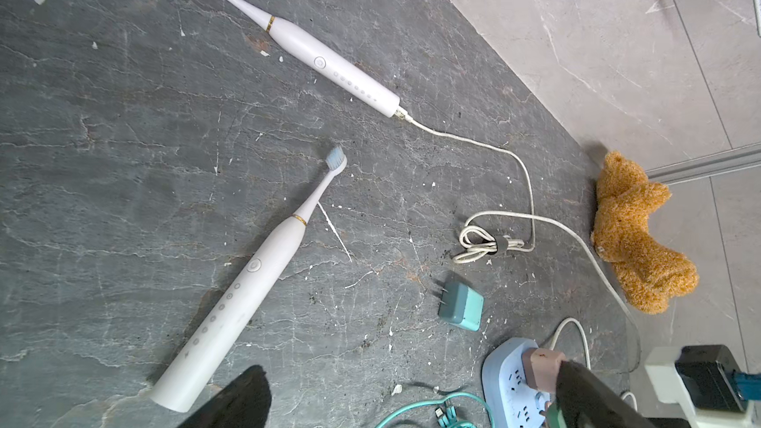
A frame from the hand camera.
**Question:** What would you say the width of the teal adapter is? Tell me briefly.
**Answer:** The width across the teal adapter works out to 0.050m.

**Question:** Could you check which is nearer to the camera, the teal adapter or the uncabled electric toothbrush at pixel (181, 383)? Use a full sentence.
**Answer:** Between the teal adapter and the uncabled electric toothbrush at pixel (181, 383), the one closer to the camera is the uncabled electric toothbrush.

